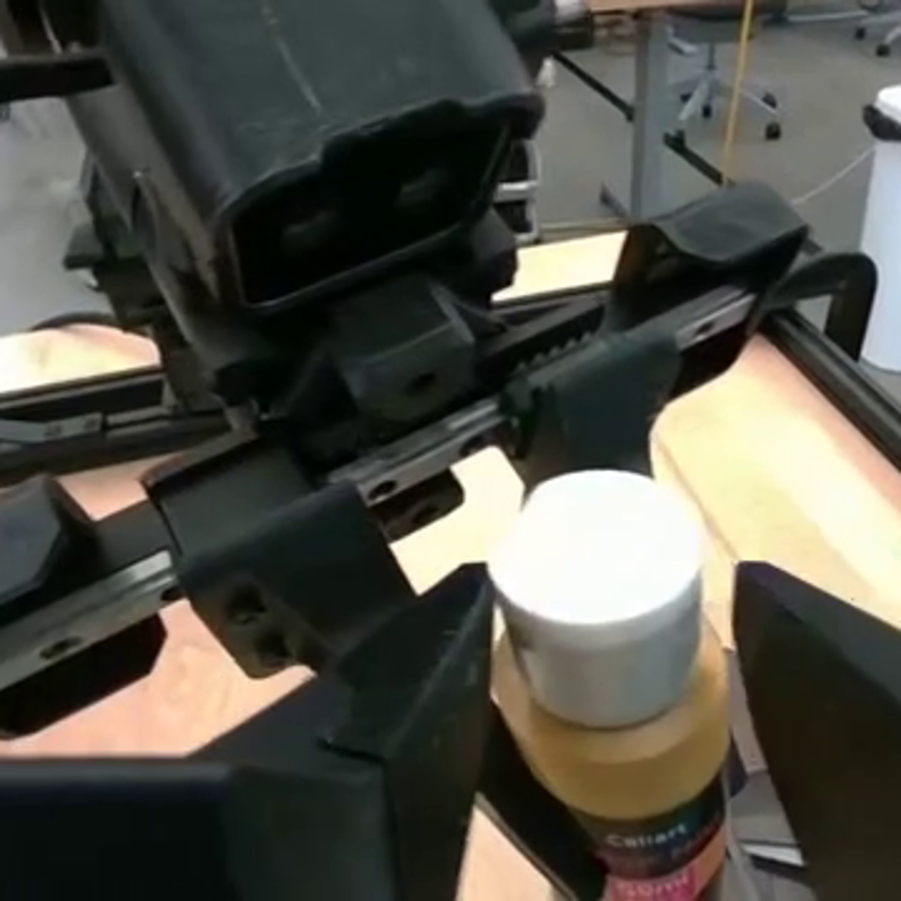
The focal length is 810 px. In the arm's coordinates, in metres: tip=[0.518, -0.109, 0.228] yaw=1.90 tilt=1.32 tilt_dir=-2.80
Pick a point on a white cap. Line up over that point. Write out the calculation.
White cap: at (594, 564)
Where the gripper would land: (614, 593)
Error right in the picture ≈ -0.004 m
Error up in the picture ≈ -0.010 m, after correcting for the viewing angle (in raw pixels, the point is above the landing spot)
Picture right, in the arm's axes = (cos(yaw), sin(yaw)) = (cos(1.90), sin(1.90)) = (-0.323, 0.946)
Picture up, in the arm's axes = (-sin(yaw), cos(yaw)) = (-0.946, -0.323)
Move = error right × picture right + error up × picture up = -0.004 × (-0.323, 0.946) + (-0.010) × (-0.946, -0.323) = (0.011, -0.001) m
Target = tip + move = (0.518, -0.109) + (0.011, -0.001) = (0.529, -0.110) m
Distance to move = √(0.011² + (-0.001)²) = 0.011 m
Lined up before moving (within 0.02 m)? 0.011 < 0.02, so yes
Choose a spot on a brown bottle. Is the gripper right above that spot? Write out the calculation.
Brown bottle: at (611, 659)
Where the gripper would land: (614, 593)
Error right in the picture ≈ -0.002 m
Error up in the picture ≈ -0.017 m
Picture right, in the arm's axes = (cos(yaw), sin(yaw)) = (cos(1.90), sin(1.90)) = (-0.323, 0.946)
Picture up, in the arm's axes = (-sin(yaw), cos(yaw)) = (-0.946, -0.323)
Move = error right × picture right + error up × picture up = -0.002 × (-0.323, 0.946) + (-0.017) × (-0.946, -0.323) = (0.017, 0.004) m
Target = tip + move = (0.518, -0.109) + (0.017, 0.004) = (0.535, -0.105) m
Distance to move = √(0.017² + 0.004²) = 0.017 m
Lined up (within 0.02 m)? 0.017 < 0.02, so yes
